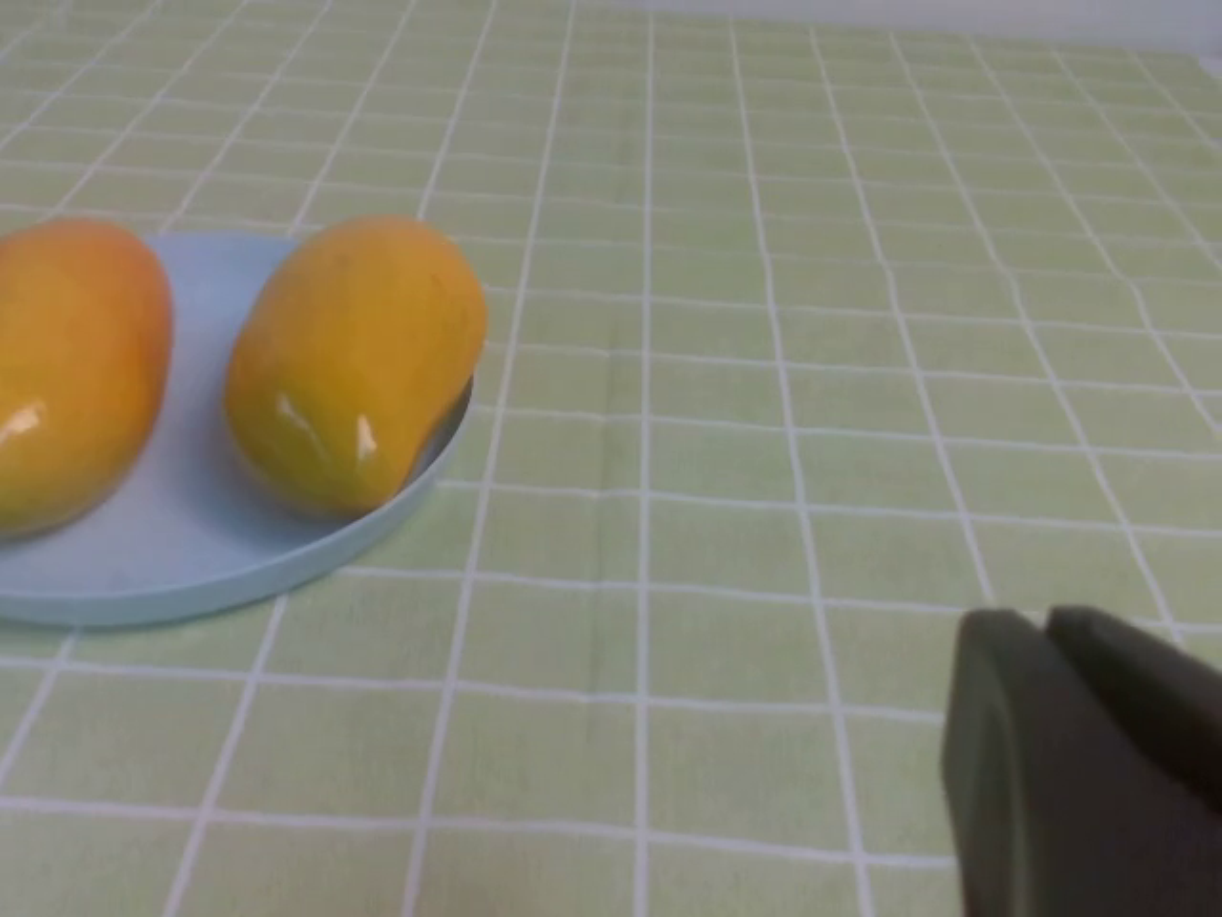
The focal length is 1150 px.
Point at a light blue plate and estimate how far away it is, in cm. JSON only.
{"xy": [188, 543], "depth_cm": 32.6}
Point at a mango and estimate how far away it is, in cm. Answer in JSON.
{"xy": [358, 344], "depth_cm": 32.2}
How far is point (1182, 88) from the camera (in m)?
0.673
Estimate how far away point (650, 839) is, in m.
0.262
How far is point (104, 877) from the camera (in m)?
0.247
